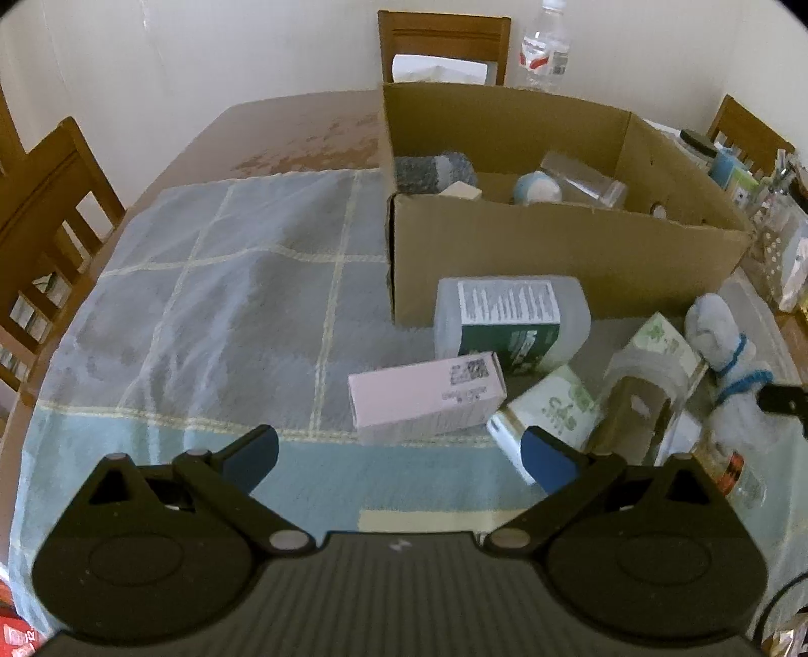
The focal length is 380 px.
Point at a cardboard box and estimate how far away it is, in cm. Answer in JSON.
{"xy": [397, 405], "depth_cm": 18.3}
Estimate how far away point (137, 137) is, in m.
1.016
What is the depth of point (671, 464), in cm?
7.7
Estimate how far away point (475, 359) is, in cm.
19.5
